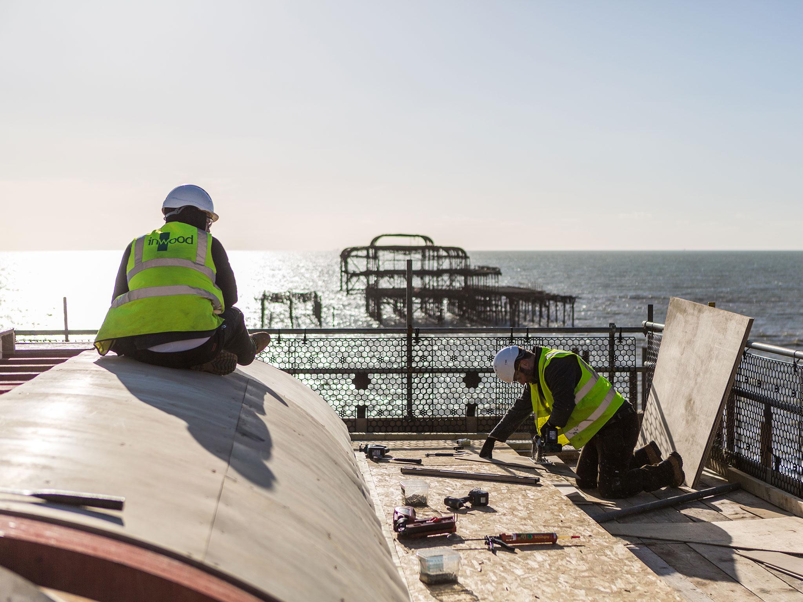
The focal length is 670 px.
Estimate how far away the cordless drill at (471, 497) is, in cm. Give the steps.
Edges: (443, 501), (488, 496)
Physical span ≈ 37.9 cm
Span in the image = √((488 - 443)² + (501 - 496)²) = 45 px
Distance from the camera = focal length × physical span / span in the image = 670 × 37.9 / 45 = 564.3 cm
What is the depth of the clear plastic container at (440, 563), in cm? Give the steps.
Edges: (417, 558), (460, 558)
Physical span ≈ 26.5 cm
Span in the image = 460 - 417 = 43 px
Distance from the camera = focal length × physical span / span in the image = 670 × 26.5 / 43 = 412.9 cm
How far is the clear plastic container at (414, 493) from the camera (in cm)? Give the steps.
Edges: (401, 487), (429, 487)
Physical span ≈ 23.5 cm
Span in the image = 429 - 401 = 28 px
Distance from the camera = focal length × physical span / span in the image = 670 × 23.5 / 28 = 562.3 cm
